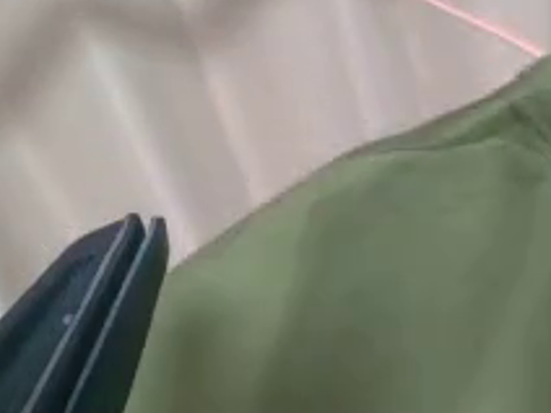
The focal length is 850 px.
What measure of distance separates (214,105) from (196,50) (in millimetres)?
46

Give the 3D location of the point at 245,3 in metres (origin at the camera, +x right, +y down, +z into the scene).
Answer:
(-0.020, -0.150, 0.648)

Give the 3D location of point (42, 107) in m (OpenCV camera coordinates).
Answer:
(-0.161, -0.069, 0.631)

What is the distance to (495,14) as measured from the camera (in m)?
0.739

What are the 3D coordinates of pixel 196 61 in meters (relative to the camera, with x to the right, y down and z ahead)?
(-0.057, -0.108, 0.656)

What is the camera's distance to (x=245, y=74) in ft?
2.209

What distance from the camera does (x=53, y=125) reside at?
639 millimetres

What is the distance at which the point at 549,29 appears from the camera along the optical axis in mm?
769

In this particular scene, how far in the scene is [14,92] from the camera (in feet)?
2.036

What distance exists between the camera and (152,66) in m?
0.644

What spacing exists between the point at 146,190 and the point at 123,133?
5.2 centimetres

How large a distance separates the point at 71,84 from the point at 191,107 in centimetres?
9.0

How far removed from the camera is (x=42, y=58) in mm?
614

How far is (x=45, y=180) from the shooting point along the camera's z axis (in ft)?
2.156

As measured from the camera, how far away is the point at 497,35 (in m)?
0.745
